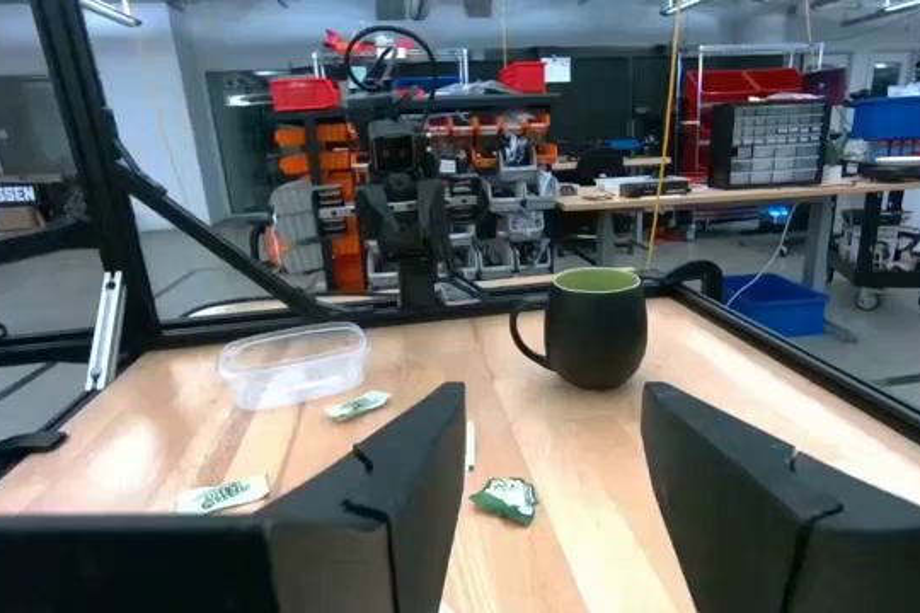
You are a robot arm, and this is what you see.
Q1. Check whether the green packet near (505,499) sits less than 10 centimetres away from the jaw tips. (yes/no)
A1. No.

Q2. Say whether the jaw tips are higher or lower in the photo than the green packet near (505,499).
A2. Higher.

